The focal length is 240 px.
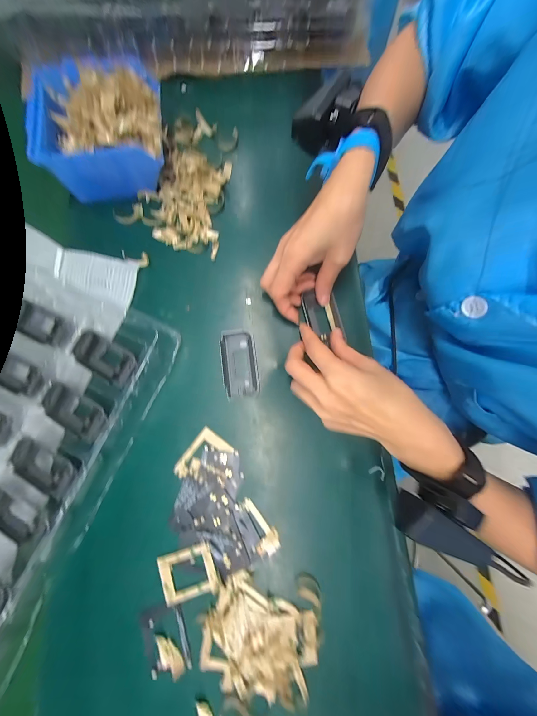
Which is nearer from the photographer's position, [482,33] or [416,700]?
[482,33]

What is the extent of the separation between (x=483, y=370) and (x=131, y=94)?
0.466 metres

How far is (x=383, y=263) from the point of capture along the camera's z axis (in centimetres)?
48.3

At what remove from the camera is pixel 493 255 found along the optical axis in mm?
199

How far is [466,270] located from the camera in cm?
21.5

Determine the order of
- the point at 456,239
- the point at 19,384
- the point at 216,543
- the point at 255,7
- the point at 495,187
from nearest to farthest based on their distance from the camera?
the point at 495,187 < the point at 456,239 < the point at 216,543 < the point at 19,384 < the point at 255,7

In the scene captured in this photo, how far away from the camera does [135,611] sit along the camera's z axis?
22.8 centimetres

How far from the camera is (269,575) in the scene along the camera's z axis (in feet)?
0.766

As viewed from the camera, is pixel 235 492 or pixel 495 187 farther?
pixel 235 492

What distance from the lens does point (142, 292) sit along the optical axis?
28.5 centimetres

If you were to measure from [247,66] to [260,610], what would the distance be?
67.3 centimetres

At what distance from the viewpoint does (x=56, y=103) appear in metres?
0.286

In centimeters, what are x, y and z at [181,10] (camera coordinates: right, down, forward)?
(-10.8, -43.0, 29.5)

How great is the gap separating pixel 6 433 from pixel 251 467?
0.263 metres

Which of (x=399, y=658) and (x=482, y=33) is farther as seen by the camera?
(x=399, y=658)

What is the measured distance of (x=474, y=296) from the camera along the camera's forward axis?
213 mm

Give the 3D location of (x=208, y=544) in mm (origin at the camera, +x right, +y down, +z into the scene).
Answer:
(-60, 184, 236)

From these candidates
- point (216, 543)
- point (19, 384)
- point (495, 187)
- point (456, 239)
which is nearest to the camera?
point (495, 187)

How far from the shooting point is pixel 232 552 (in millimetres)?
234

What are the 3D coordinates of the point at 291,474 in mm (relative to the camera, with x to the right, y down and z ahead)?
(25, 125, 256)

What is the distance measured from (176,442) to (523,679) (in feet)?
1.773

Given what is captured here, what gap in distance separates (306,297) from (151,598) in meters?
0.345

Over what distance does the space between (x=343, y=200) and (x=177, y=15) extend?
0.356 m
